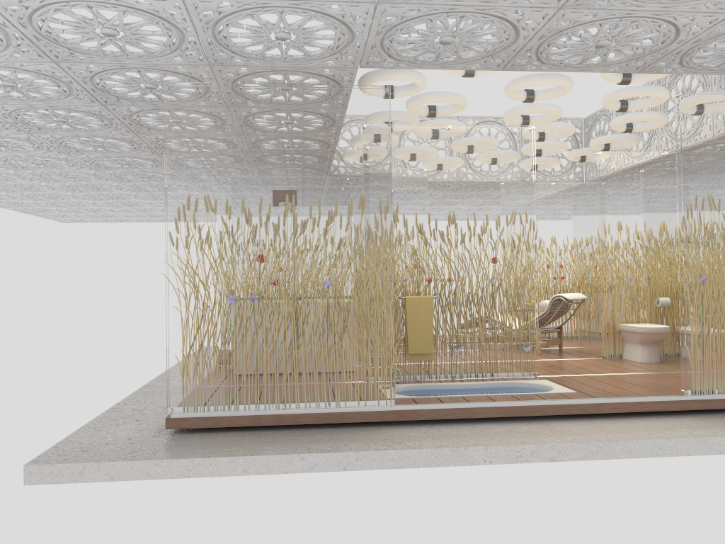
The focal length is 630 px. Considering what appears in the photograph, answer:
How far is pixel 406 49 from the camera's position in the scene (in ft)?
15.8

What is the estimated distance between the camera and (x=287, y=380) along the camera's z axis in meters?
5.00

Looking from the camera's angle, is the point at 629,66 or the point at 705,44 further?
the point at 629,66

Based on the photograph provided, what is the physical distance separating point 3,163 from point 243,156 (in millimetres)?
5928

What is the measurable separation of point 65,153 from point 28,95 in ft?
8.94

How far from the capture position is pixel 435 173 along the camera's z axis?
6.41m

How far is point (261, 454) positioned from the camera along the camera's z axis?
4337 millimetres

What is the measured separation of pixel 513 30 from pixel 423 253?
249cm

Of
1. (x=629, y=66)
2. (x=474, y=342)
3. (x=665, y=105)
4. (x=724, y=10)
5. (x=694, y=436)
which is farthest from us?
(x=665, y=105)

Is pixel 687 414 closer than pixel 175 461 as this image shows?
No

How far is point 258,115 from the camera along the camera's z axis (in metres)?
5.01

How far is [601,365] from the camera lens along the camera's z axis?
725 cm

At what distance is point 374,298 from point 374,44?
1966mm

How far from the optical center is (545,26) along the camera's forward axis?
442 cm

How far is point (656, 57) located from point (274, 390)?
4.08 m

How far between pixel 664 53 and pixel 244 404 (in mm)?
4340

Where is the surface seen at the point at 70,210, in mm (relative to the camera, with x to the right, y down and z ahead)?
(-6938, -1472, 14916)

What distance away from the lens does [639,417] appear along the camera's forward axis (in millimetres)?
5303

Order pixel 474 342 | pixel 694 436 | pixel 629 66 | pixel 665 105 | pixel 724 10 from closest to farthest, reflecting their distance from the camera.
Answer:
pixel 724 10 < pixel 694 436 < pixel 629 66 < pixel 474 342 < pixel 665 105

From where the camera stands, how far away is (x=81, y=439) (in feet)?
15.8

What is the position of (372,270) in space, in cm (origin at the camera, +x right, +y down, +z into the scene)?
(8, -1, 508)

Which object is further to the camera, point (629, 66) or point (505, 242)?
point (505, 242)

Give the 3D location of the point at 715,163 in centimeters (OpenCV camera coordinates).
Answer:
(303, -93, 538)
